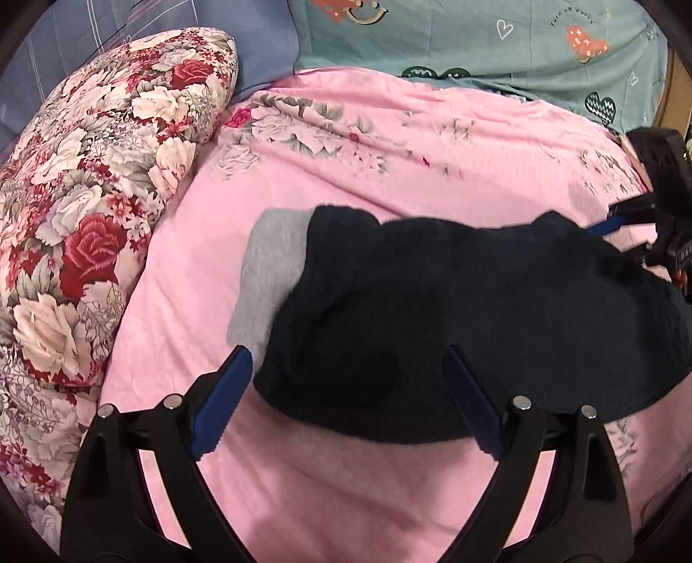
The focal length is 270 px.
camera-nearest of the spot at [418, 458] and the spot at [417, 121]:
the spot at [418, 458]
closest between the spot at [437, 354] and the spot at [245, 291]:
the spot at [437, 354]
shallower of the spot at [370, 83] and the spot at [418, 447]:
the spot at [418, 447]
